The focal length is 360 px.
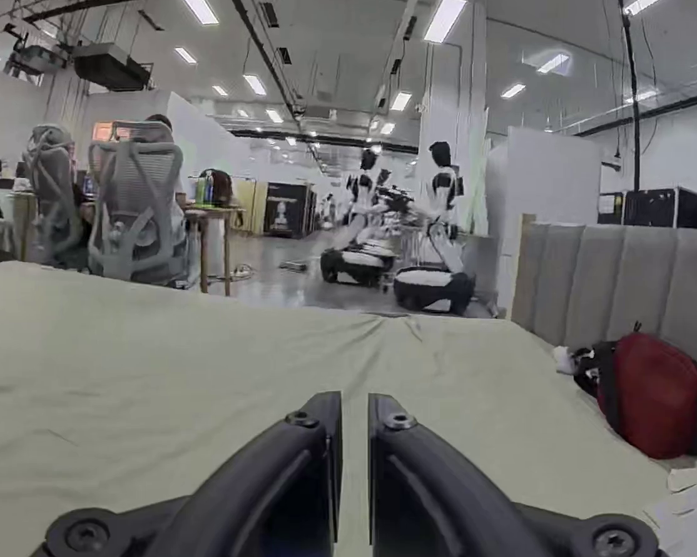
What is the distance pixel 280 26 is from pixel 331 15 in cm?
112.2

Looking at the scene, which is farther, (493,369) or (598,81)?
(598,81)

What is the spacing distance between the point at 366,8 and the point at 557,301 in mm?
6577

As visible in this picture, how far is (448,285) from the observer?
9.710 ft

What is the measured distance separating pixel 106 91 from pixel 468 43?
7372 millimetres

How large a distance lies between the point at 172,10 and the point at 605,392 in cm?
784.7

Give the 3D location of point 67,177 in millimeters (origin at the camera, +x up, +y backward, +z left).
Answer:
(493, -1483, 1518)

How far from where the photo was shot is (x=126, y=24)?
16.415 ft

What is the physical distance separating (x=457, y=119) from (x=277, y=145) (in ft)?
12.929

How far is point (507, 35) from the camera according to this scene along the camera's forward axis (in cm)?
538.5

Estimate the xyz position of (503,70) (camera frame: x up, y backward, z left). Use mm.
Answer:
(4057, -5802, -3091)

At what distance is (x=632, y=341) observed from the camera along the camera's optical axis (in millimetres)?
494

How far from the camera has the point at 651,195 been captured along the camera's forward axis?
3040 millimetres

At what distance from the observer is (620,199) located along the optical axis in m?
3.580

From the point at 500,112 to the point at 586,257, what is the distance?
681.1 cm

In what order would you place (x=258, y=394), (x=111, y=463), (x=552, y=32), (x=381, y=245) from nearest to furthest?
1. (x=111, y=463)
2. (x=258, y=394)
3. (x=381, y=245)
4. (x=552, y=32)

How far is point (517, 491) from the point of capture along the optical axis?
1.181ft

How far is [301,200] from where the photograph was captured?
738.1 cm

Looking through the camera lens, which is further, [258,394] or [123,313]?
[123,313]

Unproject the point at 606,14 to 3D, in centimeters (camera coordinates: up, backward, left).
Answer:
(441.2, -386.0, -446.6)

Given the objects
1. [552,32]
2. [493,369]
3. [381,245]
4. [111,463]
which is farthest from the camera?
[552,32]

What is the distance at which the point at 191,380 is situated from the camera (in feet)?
1.842

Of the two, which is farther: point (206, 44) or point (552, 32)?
point (206, 44)
